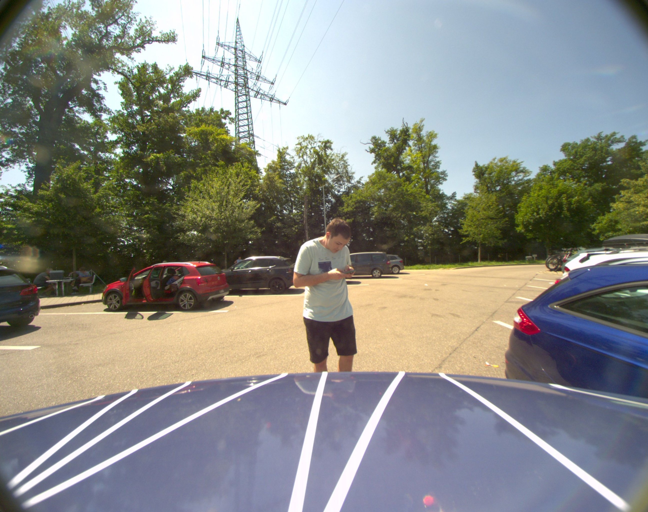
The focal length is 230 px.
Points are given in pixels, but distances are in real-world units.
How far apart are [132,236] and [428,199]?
32775 mm

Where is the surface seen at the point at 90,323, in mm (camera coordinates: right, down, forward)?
(-6618, 1817, 6418)

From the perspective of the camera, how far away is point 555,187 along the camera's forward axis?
1004 inches

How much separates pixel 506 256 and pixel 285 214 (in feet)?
121

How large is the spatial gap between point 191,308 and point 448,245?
36.6 metres

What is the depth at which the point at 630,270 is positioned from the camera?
3047mm

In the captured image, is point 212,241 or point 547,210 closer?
point 212,241

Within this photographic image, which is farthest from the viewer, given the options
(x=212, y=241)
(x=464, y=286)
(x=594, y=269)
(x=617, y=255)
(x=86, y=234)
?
(x=212, y=241)

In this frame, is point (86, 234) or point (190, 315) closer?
point (190, 315)

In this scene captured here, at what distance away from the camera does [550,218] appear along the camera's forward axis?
23931mm

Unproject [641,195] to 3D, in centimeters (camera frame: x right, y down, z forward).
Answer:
(1917, -380, 1379)

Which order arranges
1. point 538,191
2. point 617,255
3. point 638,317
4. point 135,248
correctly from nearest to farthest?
point 638,317
point 617,255
point 135,248
point 538,191

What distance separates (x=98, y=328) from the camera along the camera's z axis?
5.89 m

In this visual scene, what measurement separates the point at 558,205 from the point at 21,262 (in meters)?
49.3

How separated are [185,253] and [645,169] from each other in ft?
109

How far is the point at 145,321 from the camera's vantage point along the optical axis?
641 centimetres

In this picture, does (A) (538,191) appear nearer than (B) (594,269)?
No

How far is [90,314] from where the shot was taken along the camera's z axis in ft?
24.3

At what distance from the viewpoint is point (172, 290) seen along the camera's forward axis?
708 cm

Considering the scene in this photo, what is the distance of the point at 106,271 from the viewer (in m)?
18.2

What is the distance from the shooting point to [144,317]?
684 cm

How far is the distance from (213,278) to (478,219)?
3019 centimetres

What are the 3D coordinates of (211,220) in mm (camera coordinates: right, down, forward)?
(-7949, -2649, 15836)
